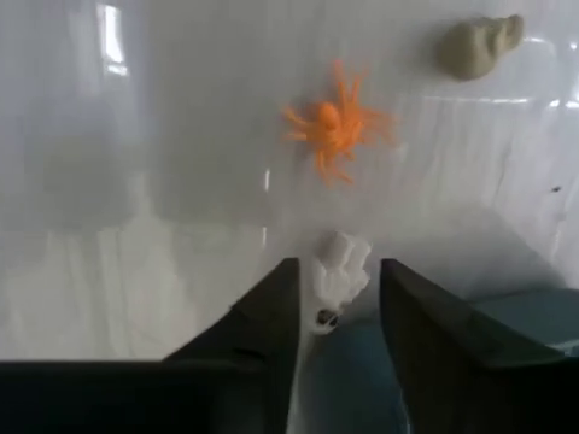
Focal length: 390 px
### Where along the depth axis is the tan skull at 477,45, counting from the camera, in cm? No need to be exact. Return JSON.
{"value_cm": 11}

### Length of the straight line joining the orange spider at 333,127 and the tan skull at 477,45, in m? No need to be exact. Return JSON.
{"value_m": 0.05}

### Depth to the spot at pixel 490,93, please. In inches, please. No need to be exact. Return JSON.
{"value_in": 5}

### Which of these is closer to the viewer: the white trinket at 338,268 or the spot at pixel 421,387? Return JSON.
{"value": "spot at pixel 421,387"}

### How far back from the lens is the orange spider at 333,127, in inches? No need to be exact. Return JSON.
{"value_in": 5}

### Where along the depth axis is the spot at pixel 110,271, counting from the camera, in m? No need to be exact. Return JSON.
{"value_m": 0.12}

